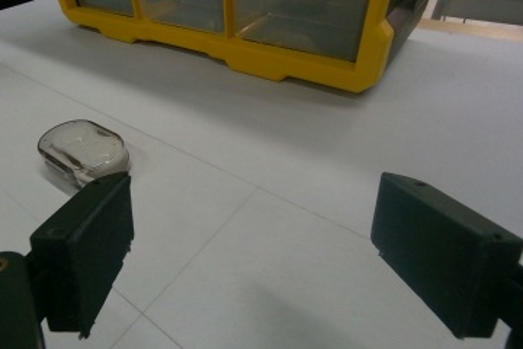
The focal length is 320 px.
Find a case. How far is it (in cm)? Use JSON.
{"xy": [82, 153], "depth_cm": 19.6}
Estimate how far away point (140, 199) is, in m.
0.19
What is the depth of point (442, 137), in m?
0.21
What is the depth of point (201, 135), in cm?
23.0
